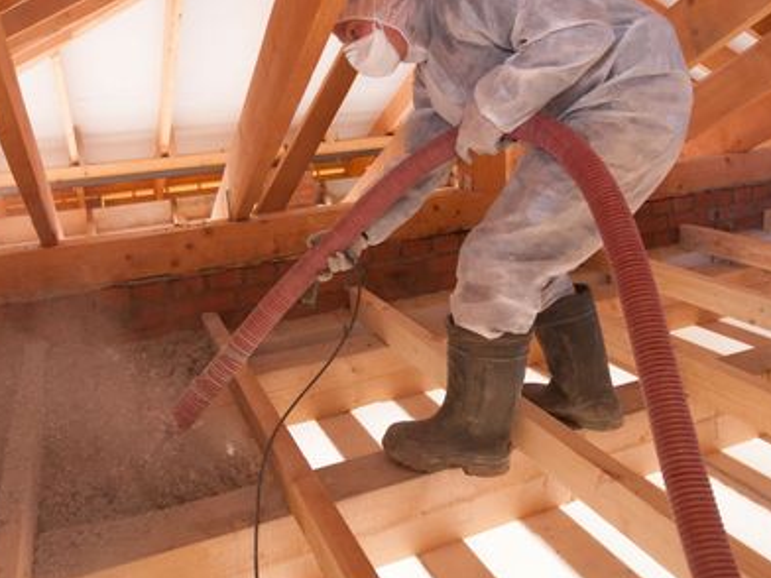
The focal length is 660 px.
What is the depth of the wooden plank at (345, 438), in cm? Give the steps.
Edges: (320, 420), (379, 451)
True size ≈ 22.1 cm
Size in pixels = √((379 − 320)² + (451 − 420)²) = 67 px
Distance from the camera = focal length × true size / size in pixels = 660 × 22.1 / 67 = 217.7 cm
